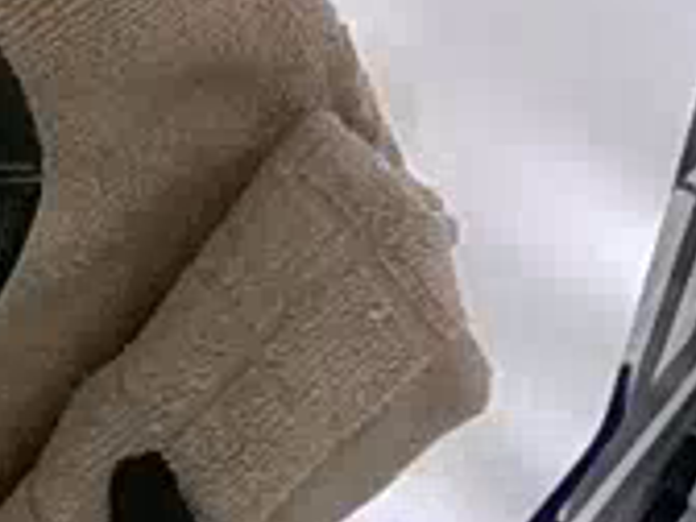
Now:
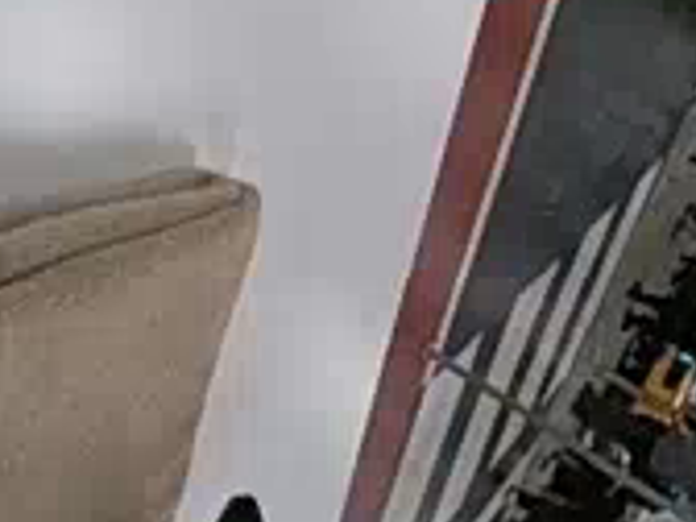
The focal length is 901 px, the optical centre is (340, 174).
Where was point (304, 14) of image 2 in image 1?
out of view
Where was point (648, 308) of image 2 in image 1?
out of view
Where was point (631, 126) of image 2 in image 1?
out of view
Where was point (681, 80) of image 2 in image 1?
out of view
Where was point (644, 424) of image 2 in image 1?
out of view
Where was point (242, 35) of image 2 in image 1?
out of view
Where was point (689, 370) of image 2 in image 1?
out of view
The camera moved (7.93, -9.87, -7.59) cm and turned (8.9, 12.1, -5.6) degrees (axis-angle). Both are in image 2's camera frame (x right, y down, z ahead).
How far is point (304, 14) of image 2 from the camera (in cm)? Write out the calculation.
Same point in image 1: out of view, so can't triangulate
Depth ≈ 40.4 cm
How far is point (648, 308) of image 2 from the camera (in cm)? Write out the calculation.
Same point in image 1: out of view, so can't triangulate
Depth ≈ 772.1 cm
